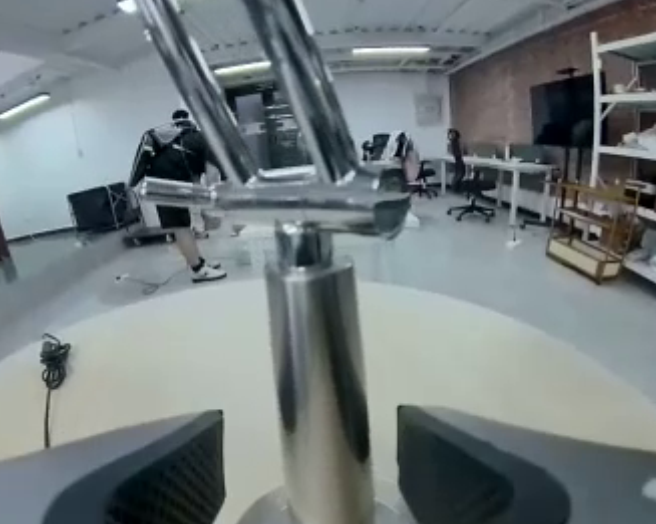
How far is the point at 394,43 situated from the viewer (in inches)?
166.82

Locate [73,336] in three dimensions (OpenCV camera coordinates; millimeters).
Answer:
(-470, 138, 447)

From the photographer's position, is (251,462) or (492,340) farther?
(492,340)

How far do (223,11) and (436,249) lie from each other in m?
3.756

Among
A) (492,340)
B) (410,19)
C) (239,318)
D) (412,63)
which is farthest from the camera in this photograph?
(412,63)

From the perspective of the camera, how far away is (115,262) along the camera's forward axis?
11.120ft

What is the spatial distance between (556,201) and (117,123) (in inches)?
239.41

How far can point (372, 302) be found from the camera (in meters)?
0.516

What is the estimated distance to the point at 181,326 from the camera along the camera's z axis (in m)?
0.481

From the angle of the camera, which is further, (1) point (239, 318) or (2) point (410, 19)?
(2) point (410, 19)

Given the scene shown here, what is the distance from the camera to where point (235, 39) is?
393.7cm

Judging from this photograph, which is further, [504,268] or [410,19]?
[410,19]

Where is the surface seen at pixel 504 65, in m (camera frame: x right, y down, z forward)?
(2.797, -3.087, 3.933)

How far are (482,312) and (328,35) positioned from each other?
5151 mm

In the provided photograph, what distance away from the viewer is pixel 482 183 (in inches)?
150.52

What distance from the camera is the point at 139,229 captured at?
4.041m

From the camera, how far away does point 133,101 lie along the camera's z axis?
371.5cm

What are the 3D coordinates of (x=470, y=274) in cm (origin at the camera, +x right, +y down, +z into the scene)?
(117.1, 9.6, 237.1)

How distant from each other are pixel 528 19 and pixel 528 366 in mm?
5068

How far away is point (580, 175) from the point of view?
8.901ft

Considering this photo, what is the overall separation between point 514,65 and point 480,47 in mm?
1046

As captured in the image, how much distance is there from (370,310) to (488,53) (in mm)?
5745

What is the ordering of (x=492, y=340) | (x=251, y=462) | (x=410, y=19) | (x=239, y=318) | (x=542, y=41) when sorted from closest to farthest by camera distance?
(x=251, y=462)
(x=492, y=340)
(x=239, y=318)
(x=542, y=41)
(x=410, y=19)
